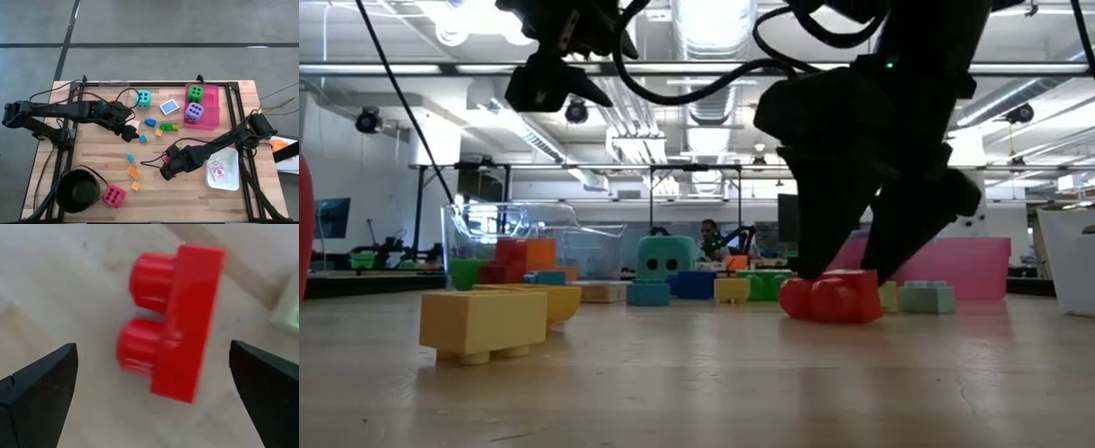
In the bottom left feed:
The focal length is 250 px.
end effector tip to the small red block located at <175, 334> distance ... 1.6 cm
